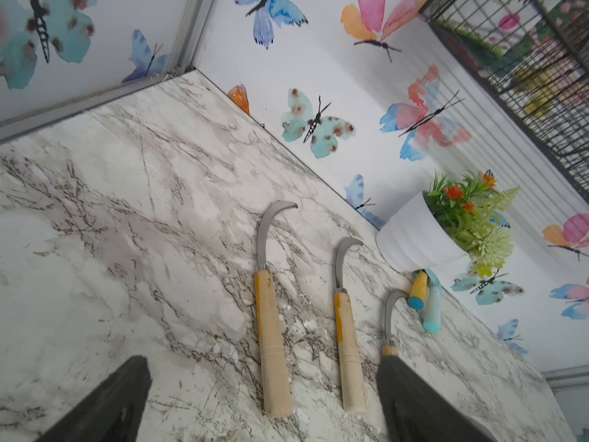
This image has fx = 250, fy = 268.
Within 3 centimeters, is the end effector aimed at the blade at (282, 204)? True or false?
False
Distance and direction, both horizontal and vertical, from the gripper's aim to the wooden handle at (274, 370)?
Right by 1 centimeter and down by 12 centimeters
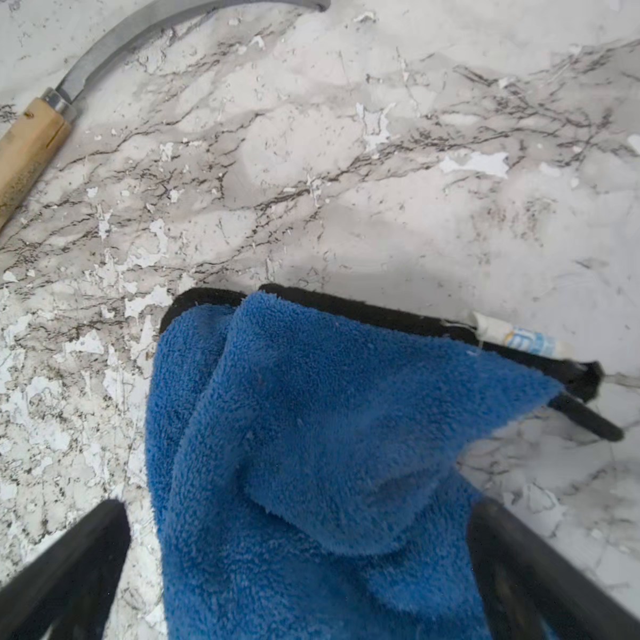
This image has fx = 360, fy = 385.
Within 2 centimeters, is the end effector aimed at the blue rag? True or false?
True
Distance and direction, both horizontal and vertical, from the gripper's aim to the blade at (116, 43)?
Left by 10 centimeters and up by 13 centimeters
